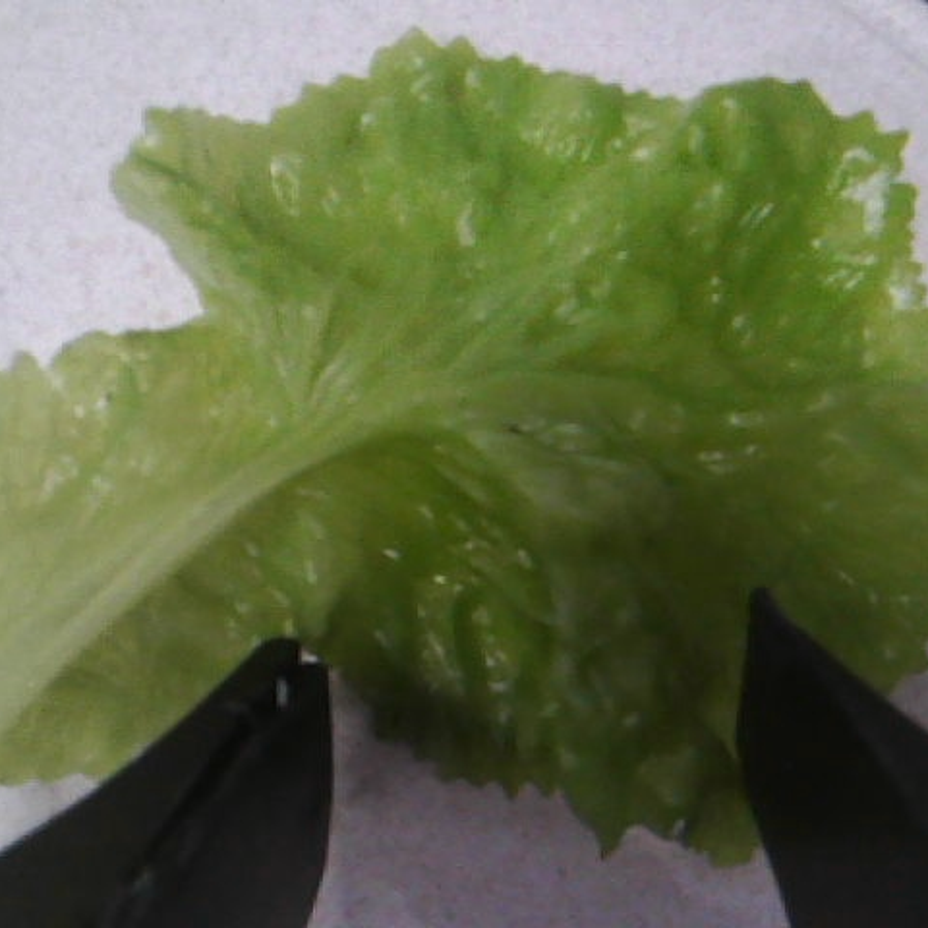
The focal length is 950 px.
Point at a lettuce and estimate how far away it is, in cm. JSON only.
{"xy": [559, 362], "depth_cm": 12.2}
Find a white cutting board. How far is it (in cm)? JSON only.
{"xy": [26, 95], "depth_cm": 14.7}
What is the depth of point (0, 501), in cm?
11.6
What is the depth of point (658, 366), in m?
0.125
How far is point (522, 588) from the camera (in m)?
0.119
